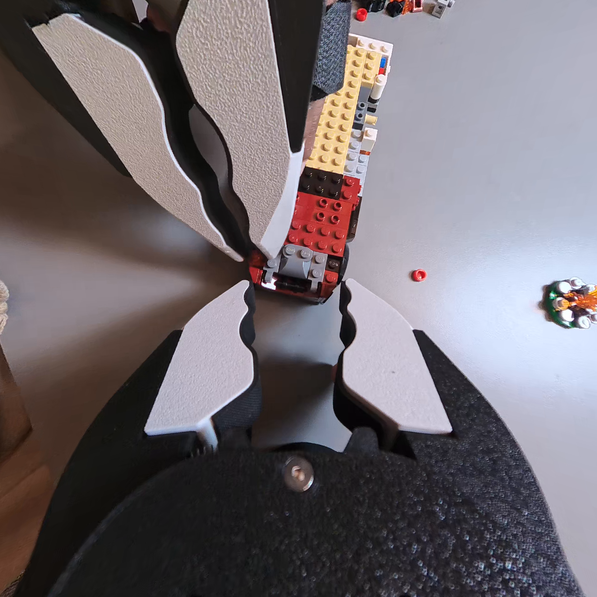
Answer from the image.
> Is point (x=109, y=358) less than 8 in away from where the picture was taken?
yes
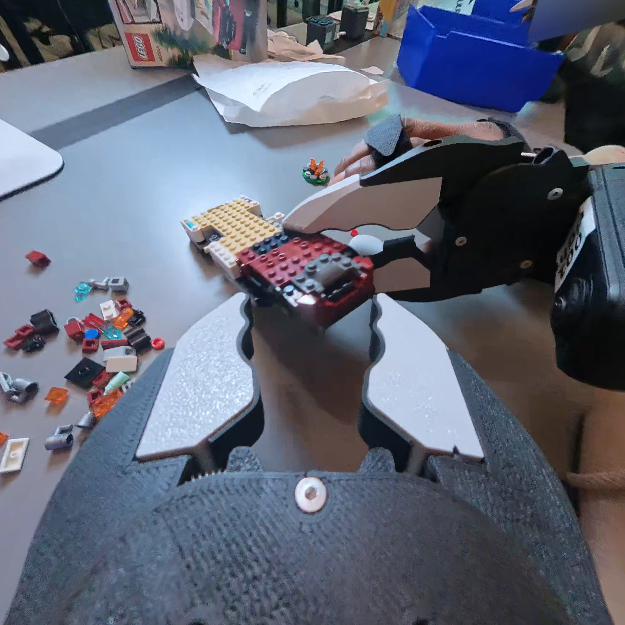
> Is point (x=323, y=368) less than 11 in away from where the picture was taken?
yes
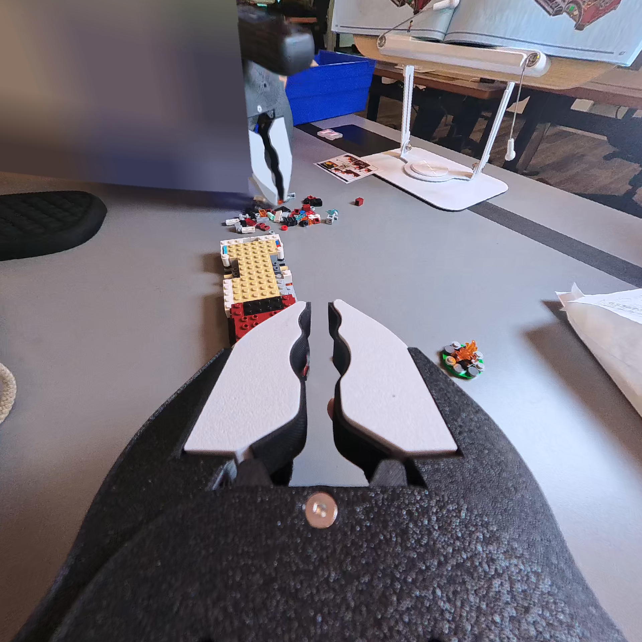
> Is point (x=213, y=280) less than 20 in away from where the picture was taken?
yes
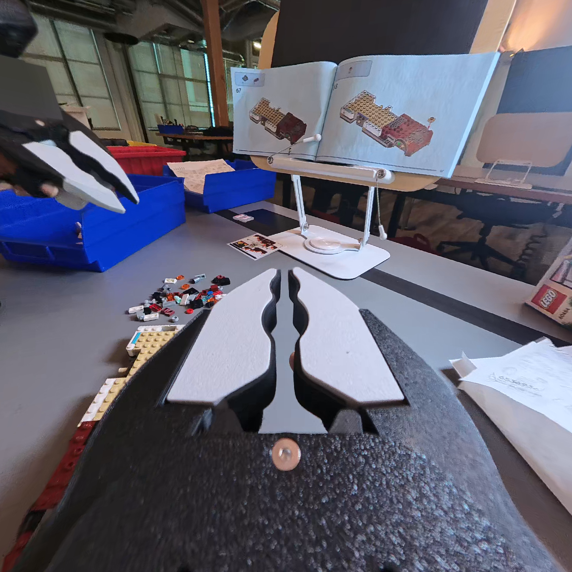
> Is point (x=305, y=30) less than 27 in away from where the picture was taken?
yes
